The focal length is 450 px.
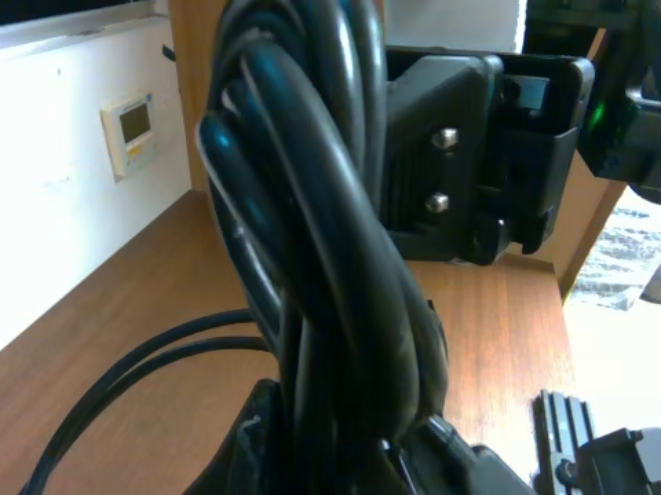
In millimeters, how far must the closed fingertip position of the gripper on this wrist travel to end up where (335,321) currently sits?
34

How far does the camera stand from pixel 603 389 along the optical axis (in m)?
1.76

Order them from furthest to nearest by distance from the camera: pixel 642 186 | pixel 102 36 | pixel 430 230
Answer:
pixel 102 36 → pixel 642 186 → pixel 430 230

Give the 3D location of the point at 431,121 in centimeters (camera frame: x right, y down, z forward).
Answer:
(3.0, -3.8, 13.5)

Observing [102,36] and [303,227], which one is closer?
[303,227]

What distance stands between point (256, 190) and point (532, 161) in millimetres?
115

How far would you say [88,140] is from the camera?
2.328ft

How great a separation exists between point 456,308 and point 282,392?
2.406ft

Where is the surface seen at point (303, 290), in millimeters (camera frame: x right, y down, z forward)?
(-4, 7, 71)

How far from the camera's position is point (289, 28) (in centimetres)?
7.0

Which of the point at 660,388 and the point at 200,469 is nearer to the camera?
the point at 200,469

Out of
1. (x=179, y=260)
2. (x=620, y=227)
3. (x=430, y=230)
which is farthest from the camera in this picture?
(x=620, y=227)

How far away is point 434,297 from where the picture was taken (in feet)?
2.61

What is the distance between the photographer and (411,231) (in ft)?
0.51

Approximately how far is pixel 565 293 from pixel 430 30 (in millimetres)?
855

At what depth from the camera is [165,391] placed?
59.2 cm

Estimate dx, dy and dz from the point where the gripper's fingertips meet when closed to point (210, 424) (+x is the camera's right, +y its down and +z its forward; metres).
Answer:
(-0.148, 0.190, 0.462)

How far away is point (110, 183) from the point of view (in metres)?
0.78

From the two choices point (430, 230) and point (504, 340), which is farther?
point (504, 340)

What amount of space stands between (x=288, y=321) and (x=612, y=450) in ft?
1.42

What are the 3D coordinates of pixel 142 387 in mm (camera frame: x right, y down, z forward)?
(-255, 190, 593)

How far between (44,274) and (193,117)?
0.45 meters

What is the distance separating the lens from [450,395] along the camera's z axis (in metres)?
0.62

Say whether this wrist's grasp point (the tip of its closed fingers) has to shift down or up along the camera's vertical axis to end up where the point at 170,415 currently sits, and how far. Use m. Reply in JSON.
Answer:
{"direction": "down", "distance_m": 0.182}

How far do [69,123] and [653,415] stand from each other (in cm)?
205.7

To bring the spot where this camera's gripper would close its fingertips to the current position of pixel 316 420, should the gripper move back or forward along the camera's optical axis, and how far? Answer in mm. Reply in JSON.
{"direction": "back", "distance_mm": 20}

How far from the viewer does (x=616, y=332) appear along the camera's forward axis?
204.6 centimetres
